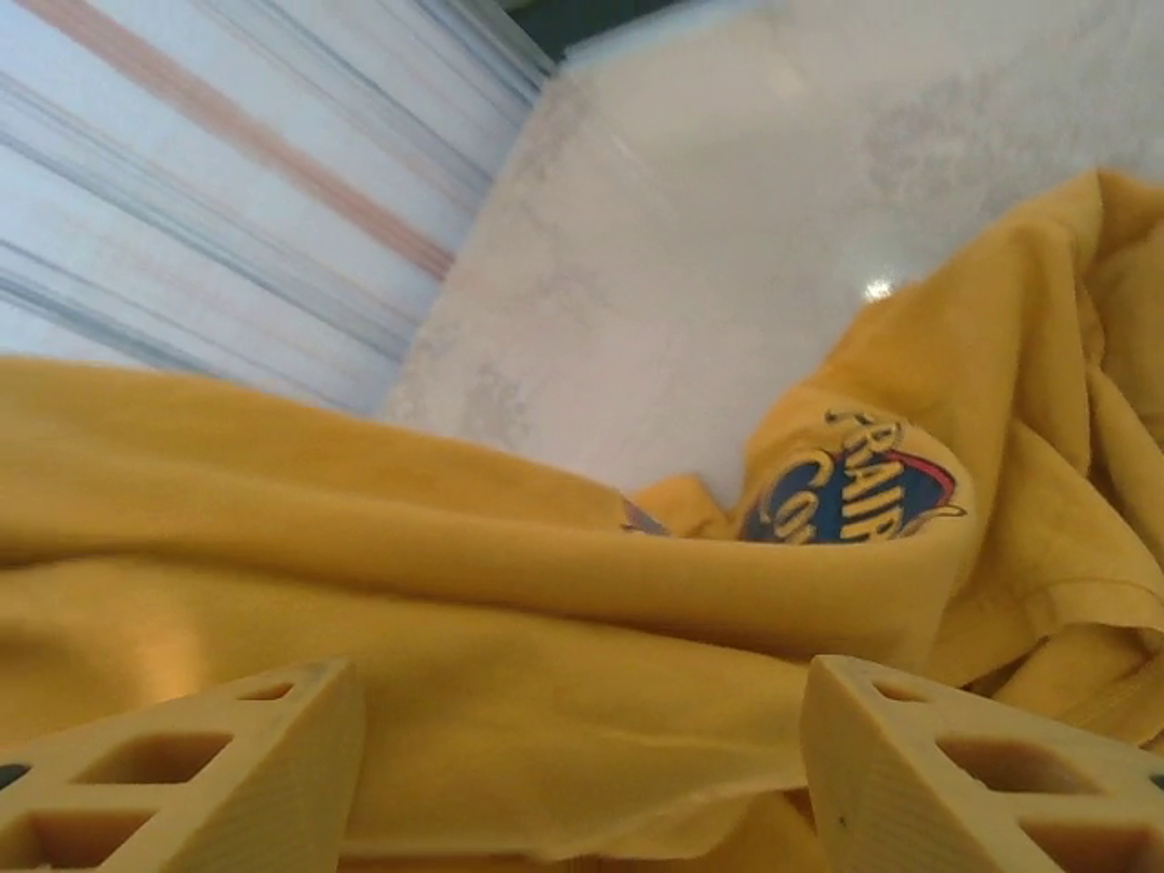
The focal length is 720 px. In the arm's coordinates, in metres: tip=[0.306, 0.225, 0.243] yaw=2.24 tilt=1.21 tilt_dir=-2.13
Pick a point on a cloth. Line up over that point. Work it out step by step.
Cloth: at (624, 753)
Where the gripper would land: (1054, 833)
Error right in the picture ~ -0.015 m
Error up in the picture ~ -0.002 m
Picture right, in the arm's axes = (cos(yaw), sin(yaw)) = (cos(2.24), sin(2.24)) = (-0.620, 0.784)
Picture up, in the arm's axes = (-sin(yaw), cos(yaw)) = (-0.784, -0.620)
Move = error right * picture right + error up * picture up = -0.015 * (-0.620, 0.784) + (-0.002) * (-0.784, -0.620) = (0.011, -0.011) m
Target = tip + move = (0.306, 0.225) + (0.011, -0.011) = (0.317, 0.214) m
Length of the move = sqrt(0.011**2 + (-0.011)**2) = 0.016 m
Lined up before the move (within 0.02 m)? 0.016 < 0.02, so yes
